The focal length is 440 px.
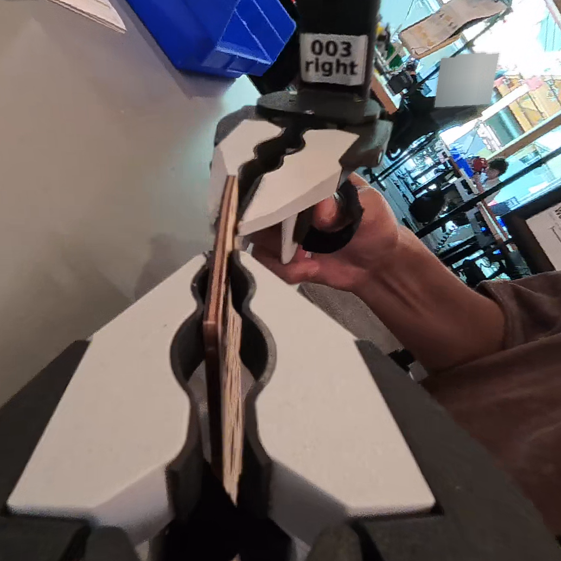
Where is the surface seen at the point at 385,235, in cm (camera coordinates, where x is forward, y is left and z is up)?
(31.3, -6.9, 3.0)

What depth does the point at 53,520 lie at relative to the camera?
58mm

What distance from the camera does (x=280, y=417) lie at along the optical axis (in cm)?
7.8

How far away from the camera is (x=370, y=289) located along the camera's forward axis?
0.362 metres

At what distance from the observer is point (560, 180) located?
5.495 m

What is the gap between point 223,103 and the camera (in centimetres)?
54.9

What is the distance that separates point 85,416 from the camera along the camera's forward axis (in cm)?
7.3

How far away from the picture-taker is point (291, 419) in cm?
7.8

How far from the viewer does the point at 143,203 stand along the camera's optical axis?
30.2 centimetres

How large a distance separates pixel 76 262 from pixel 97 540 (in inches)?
7.65

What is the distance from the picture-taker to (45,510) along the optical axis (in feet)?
0.190

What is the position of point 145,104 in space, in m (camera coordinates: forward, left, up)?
(0.379, 0.121, 0.153)

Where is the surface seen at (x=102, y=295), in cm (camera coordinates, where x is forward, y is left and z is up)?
(22.5, 9.7, -0.9)
